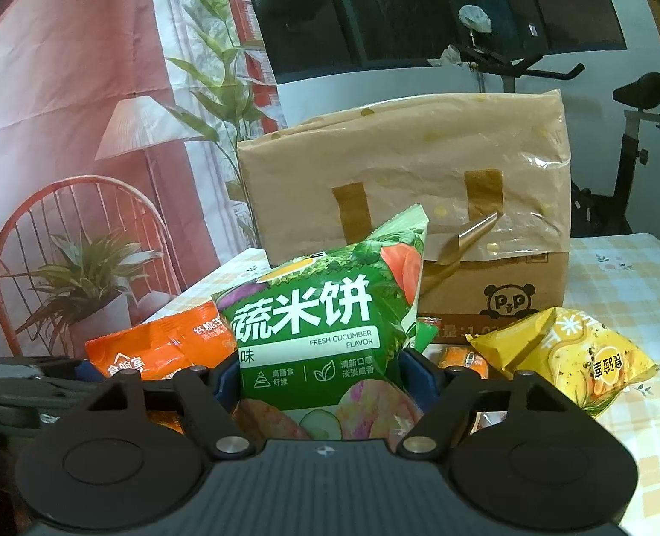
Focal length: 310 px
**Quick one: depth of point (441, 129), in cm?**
~20.7 centimeters

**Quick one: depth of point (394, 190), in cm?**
~24.6 centimeters

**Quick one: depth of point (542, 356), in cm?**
~16.0 centimeters

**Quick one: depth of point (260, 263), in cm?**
~64.9 centimeters

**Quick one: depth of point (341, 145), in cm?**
~24.4 centimeters

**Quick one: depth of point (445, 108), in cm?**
~19.9 centimeters

